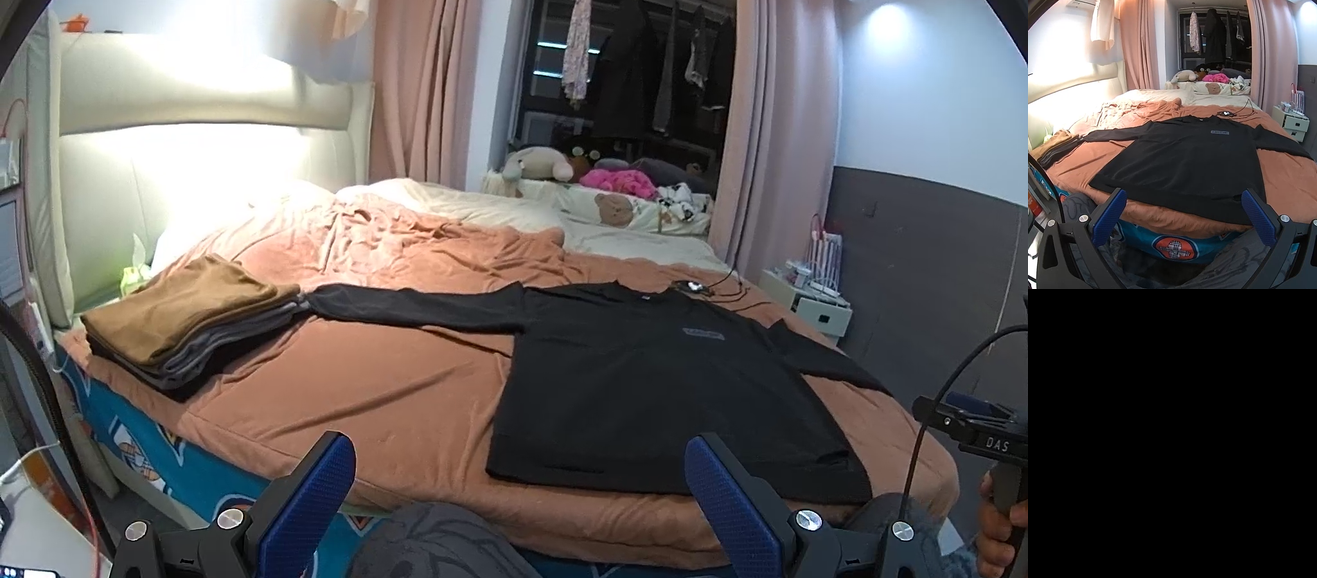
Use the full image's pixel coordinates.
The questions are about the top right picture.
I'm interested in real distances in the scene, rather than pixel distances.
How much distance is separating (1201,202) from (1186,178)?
8.7 cm

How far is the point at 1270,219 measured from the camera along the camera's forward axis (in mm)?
59

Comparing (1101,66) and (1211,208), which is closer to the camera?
(1211,208)

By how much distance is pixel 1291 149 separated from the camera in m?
0.399

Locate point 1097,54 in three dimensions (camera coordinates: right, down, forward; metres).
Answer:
(-0.946, -1.095, 1.244)

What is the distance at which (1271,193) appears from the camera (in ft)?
0.867

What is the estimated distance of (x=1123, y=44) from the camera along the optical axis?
5.325 ft

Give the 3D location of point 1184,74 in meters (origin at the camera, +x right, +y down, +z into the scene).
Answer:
(0.147, -0.942, 1.682)

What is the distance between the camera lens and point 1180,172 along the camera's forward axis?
372 mm

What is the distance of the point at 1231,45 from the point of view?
1.701m

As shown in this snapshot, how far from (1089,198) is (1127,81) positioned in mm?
2085

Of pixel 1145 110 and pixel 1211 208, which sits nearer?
pixel 1211 208

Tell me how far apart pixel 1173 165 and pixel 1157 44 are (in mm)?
1985

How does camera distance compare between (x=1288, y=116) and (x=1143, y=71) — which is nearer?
(x=1288, y=116)

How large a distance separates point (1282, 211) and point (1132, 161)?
0.462m

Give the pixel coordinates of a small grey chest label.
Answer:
[1220,132]

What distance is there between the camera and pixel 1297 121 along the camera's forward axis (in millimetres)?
917

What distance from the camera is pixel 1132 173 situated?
37.9 centimetres
